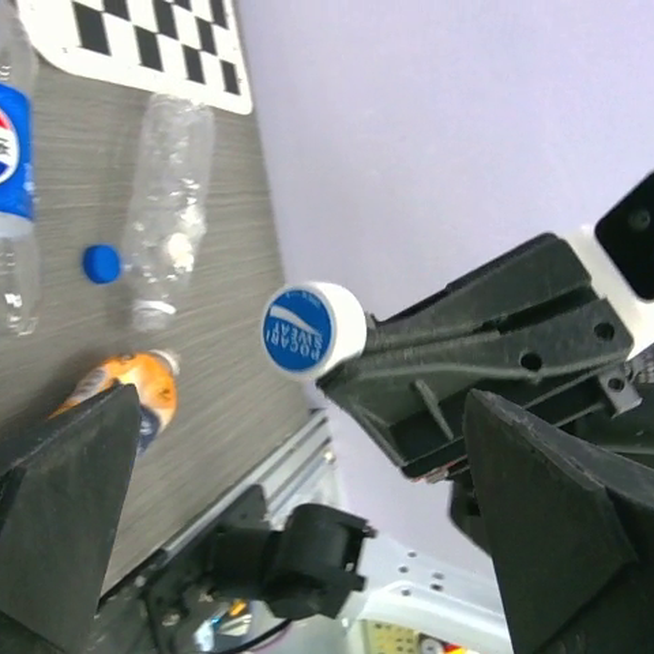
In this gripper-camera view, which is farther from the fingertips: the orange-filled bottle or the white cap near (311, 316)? The orange-filled bottle.
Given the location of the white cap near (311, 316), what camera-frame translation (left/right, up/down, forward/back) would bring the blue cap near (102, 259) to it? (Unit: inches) Right by 6.3 inches, down by 2.0 inches and back by 11.1 inches.
